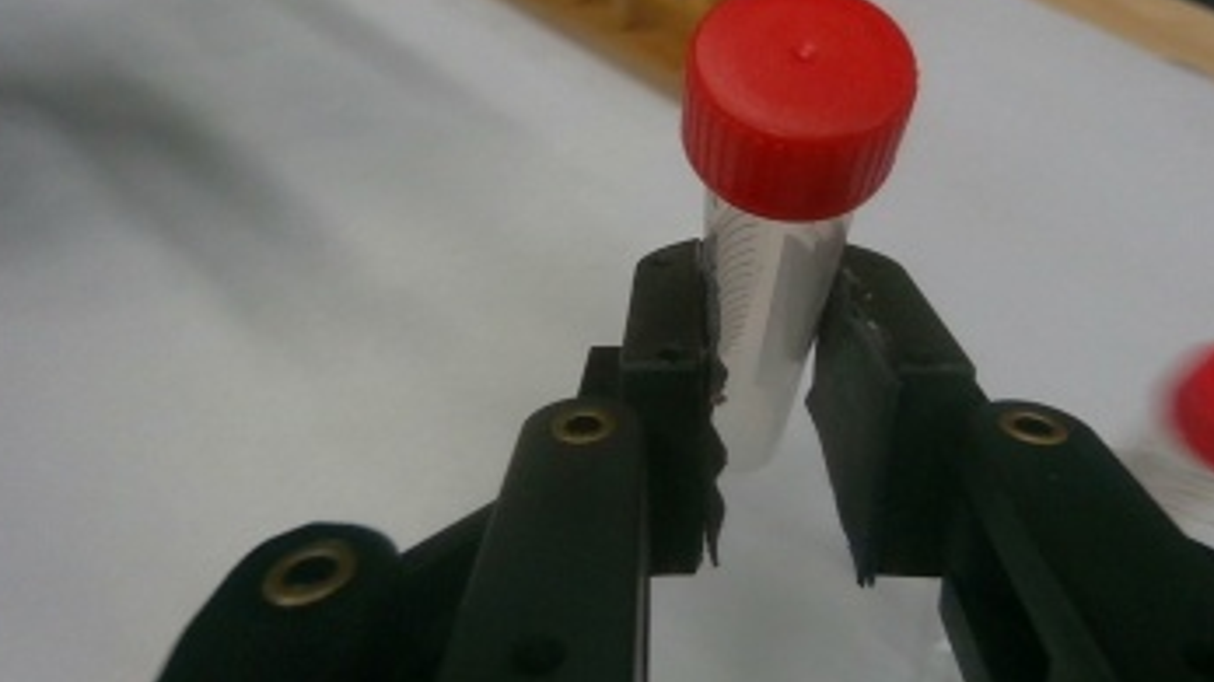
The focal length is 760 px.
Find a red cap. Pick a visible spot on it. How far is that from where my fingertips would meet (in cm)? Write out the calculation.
Where the fingertips would meet: pixel (748, 313), depth: about 11.2 cm
Red cap: pixel (799, 78), depth: about 5.9 cm
Ahead = object depth - fingertip depth = 5.9 - 11.2 = -5.3 cm
Right of the fingertips: about 0.0 cm
Down from the fingertips: about -2.1 cm
Total distance = sqrt(ahead^2 + right^2 + down^2) = sqrt((-5.3)^2 + 0.0^2 + (-2.1)^2) = 5.7 cm
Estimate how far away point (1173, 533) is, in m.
0.06
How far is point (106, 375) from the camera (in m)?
0.25
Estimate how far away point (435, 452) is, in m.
0.24
